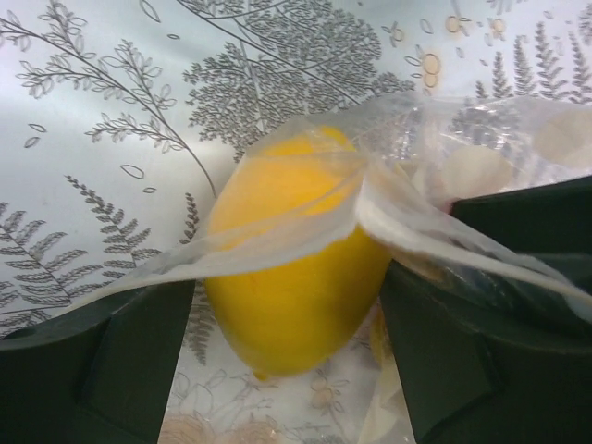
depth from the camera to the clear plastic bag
121 millimeters or so.

